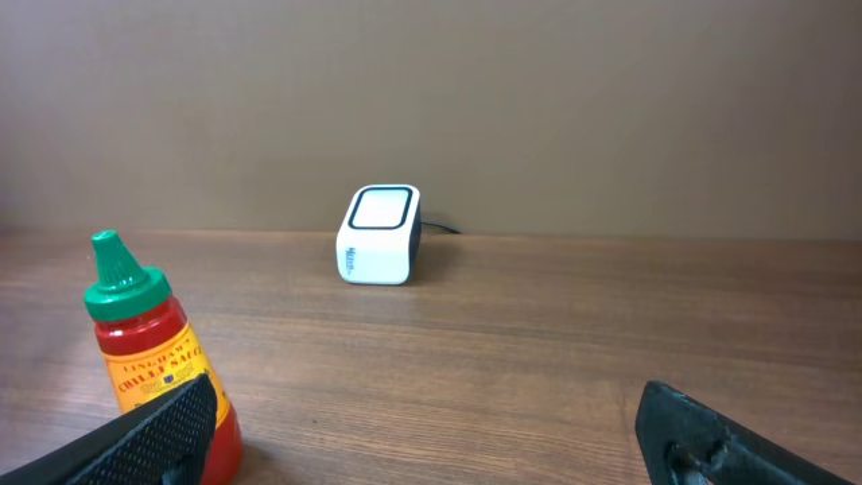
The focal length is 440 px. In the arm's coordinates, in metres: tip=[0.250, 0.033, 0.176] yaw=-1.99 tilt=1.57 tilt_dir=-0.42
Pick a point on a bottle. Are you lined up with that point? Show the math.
Bottle: pixel (154, 354)
Going straight down, the gripper lands: below the picture
Error right in the picture ~ -0.157 m
Error up in the picture ~ 0.119 m
Picture right, in the arm's axes = (cos(yaw), sin(yaw)) = (cos(-1.99), sin(-1.99)) = (-0.407, -0.913)
Picture up, in the arm's axes = (-sin(yaw), cos(yaw)) = (0.913, -0.407)
Move = error right * picture right + error up * picture up = -0.157 * (-0.407, -0.913) + 0.119 * (0.913, -0.407) = (0.173, 0.095) m
Target = tip + move = (0.250, 0.033) + (0.173, 0.095) = (0.423, 0.128) m
Length of the move = sqrt(0.173**2 + 0.095**2) = 0.197 m
Lined up (within 0.02 m)? 0.197 >= 0.02, so no
